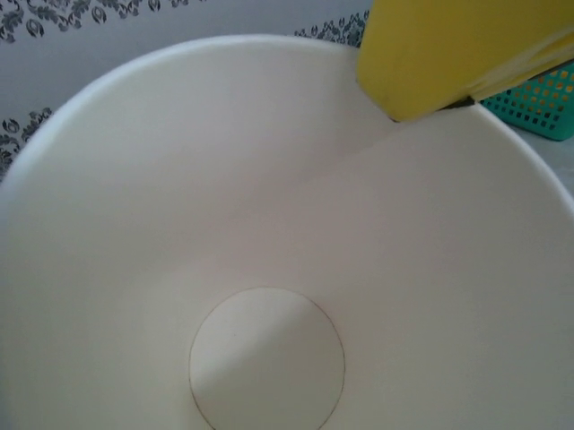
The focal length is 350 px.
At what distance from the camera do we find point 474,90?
0.215 ft

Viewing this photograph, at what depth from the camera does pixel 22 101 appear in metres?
0.35

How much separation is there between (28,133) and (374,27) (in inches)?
16.26

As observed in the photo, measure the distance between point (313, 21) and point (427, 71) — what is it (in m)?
0.53

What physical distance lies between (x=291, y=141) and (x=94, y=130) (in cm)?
4.5

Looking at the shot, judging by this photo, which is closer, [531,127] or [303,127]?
[303,127]

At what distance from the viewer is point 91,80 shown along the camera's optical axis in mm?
377

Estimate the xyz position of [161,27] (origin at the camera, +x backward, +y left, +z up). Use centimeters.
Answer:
(-39.5, 13.5, 21.6)

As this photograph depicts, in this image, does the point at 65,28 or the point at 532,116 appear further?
the point at 532,116

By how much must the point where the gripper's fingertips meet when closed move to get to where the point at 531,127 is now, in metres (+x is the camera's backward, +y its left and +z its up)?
(-0.372, -0.333, 0.155)

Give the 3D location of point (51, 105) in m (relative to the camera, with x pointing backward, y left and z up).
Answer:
(-0.364, 0.240, 0.118)

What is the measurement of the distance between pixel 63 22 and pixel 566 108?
0.56 meters

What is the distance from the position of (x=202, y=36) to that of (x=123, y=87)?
1.376ft

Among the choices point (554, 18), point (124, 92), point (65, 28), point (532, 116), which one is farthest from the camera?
point (532, 116)

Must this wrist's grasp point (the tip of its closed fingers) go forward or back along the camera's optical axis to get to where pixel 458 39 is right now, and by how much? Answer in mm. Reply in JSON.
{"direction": "back", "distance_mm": 39}

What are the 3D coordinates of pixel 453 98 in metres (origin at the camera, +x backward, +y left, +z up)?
(-0.062, -0.031, 0.021)

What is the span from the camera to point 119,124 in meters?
0.07

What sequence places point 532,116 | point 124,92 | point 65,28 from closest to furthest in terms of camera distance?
point 124,92 → point 65,28 → point 532,116

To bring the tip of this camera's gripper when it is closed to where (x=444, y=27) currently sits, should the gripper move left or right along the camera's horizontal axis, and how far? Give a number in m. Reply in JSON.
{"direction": "right", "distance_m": 0.025}

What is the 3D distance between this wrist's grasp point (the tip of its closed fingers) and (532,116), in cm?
51.6

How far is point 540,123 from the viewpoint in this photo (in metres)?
0.45

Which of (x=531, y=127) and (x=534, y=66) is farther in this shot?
(x=531, y=127)

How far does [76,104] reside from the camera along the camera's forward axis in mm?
60

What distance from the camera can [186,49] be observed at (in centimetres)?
6.8

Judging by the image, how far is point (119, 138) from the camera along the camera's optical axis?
6.9 cm

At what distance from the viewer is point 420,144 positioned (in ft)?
0.27
